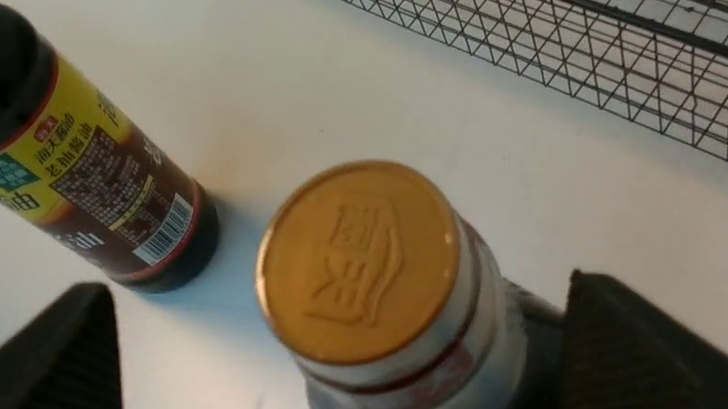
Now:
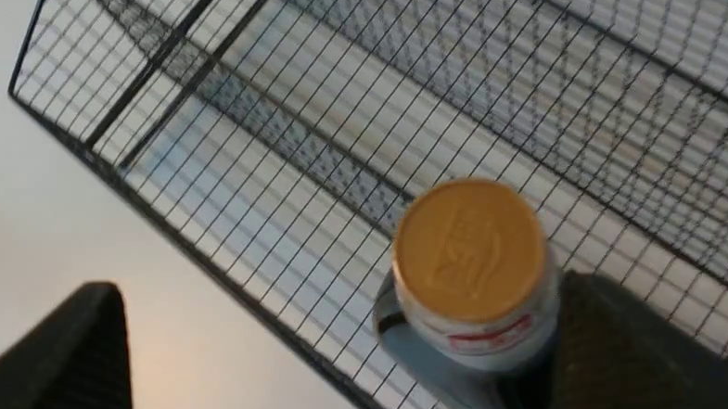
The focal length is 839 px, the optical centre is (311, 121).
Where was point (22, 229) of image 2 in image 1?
[127, 50]
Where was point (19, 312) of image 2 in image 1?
hidden
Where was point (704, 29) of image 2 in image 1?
out of view
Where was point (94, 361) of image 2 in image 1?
on the gripper
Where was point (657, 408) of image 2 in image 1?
on the gripper
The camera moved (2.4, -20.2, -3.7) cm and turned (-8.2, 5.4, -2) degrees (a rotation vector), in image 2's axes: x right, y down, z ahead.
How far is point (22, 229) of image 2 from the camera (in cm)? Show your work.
Match in image 1: (127, 50)
Lens distortion: small
With the camera's turn undone = (127, 50) rotated by (8.2, -5.4, 2) degrees = (41, -85)
Parallax in y = -85 - 229 = -314 px
Pixels from centre = -85 - 121 = -206 px
Depth = (focal length · move down - pixels from centre · move ahead) / parallax = (839 · (-20.2) - (-206) · (-3.7)) / (-314) = (-16947.8 - 762.2) / (-314) = -17710 / (-314) = 56.4 cm
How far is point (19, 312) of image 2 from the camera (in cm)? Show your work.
Match in image 1: hidden, so can't triangulate
Estimated depth ≈ 54.0 cm
